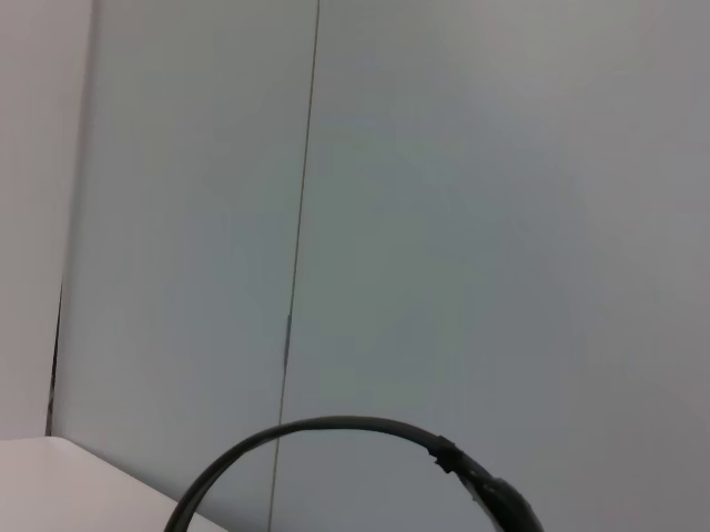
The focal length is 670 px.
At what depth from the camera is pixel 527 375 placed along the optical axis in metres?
0.432

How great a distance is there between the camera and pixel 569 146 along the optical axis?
1.377 feet

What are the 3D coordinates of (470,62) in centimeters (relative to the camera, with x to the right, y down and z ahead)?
(7.6, -14.4, 47.3)

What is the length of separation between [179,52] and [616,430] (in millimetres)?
553

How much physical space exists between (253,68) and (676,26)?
0.371 metres

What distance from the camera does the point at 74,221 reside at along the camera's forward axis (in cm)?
81.5

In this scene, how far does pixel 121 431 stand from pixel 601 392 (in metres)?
0.536

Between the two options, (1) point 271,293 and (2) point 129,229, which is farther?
(2) point 129,229

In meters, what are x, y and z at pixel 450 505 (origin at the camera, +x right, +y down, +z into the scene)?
(0.061, 0.165, 0.467)

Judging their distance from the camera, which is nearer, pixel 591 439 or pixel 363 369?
pixel 591 439

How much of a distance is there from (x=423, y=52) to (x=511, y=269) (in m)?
0.180

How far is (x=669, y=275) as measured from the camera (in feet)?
1.237

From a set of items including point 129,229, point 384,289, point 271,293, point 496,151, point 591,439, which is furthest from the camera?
point 129,229

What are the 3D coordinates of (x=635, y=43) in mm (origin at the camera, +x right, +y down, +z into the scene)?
(160, -131, 398)

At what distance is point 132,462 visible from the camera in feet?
2.371

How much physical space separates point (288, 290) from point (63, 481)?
1.067 ft

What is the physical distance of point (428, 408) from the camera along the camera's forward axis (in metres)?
0.483

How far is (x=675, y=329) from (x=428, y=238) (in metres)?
0.178

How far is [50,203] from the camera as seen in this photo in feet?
2.598

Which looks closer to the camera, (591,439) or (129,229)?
(591,439)

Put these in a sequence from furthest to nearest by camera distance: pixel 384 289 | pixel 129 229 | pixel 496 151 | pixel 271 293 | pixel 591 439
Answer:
pixel 129 229 > pixel 271 293 > pixel 384 289 > pixel 496 151 > pixel 591 439

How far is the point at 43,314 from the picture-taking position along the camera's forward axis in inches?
31.61

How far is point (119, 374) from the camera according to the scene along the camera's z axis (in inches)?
29.30
